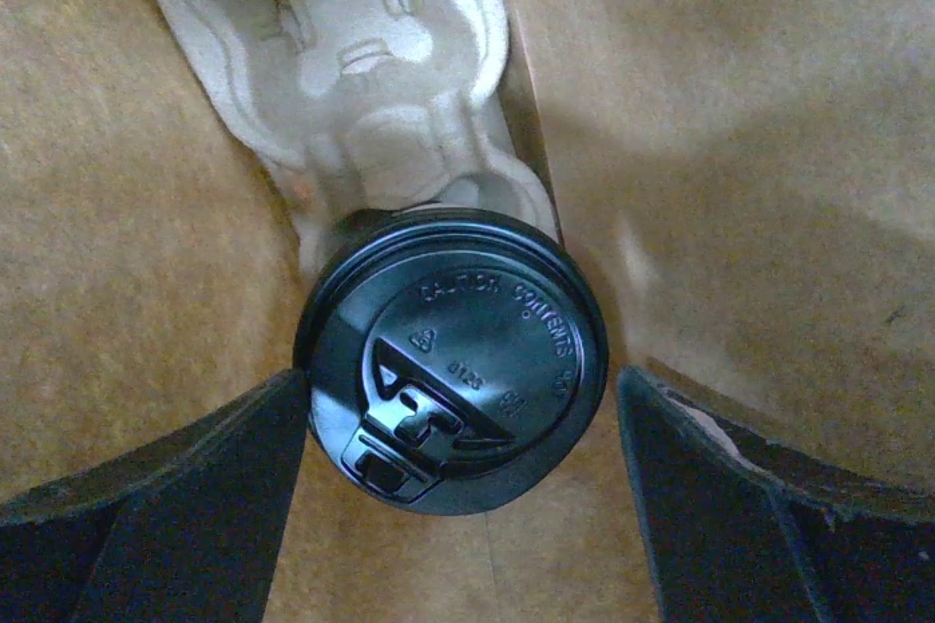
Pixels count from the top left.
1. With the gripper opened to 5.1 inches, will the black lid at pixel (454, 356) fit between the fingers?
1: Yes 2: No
1
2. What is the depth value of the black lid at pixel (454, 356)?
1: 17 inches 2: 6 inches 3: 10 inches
2
